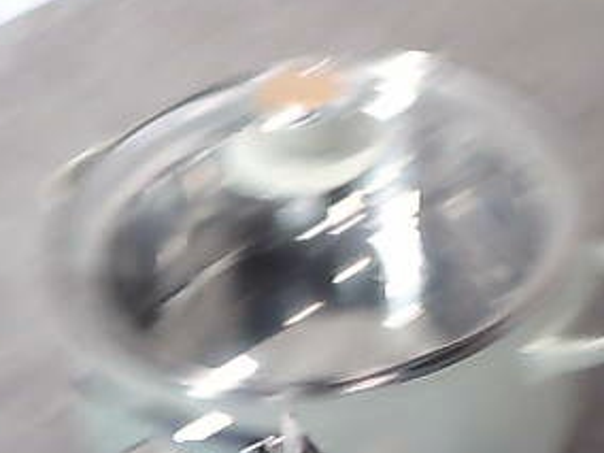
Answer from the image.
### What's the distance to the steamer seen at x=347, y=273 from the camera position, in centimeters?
52.3 centimeters

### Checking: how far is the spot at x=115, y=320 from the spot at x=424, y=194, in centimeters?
17.1 centimeters

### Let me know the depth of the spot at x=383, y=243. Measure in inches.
20.1 inches

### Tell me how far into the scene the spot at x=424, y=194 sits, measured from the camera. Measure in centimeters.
48.8 centimeters

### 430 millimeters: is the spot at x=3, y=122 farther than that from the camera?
yes

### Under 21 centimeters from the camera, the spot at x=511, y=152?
no

